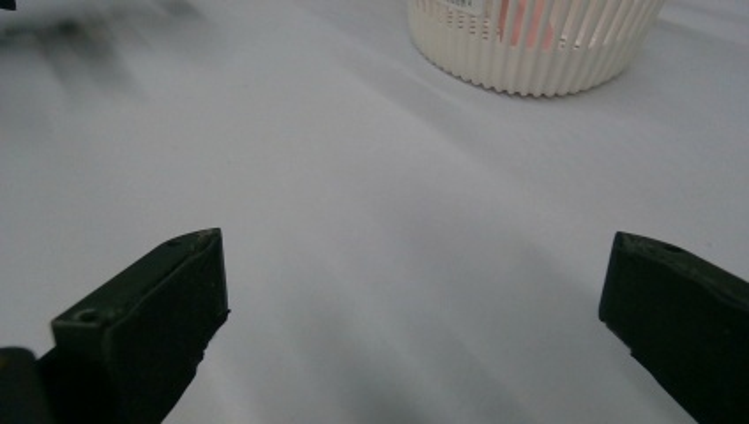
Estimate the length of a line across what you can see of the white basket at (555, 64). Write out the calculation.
True size ≈ 12.5 cm
Opposite edges: (419, 48), (638, 48)
Apparent size = 638 - 419 = 219 px
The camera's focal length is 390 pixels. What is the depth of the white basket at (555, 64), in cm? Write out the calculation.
Depth = focal length · true size / apparent size = 390 · 12.5 / 219 = 22.3 cm
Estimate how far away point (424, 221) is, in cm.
17.4
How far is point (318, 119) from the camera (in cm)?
22.8
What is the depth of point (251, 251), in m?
0.172
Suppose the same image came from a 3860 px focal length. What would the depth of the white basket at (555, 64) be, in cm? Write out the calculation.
Depth = focal length · true size / apparent size = 3860 · 12.5 / 219 = 220.3 cm
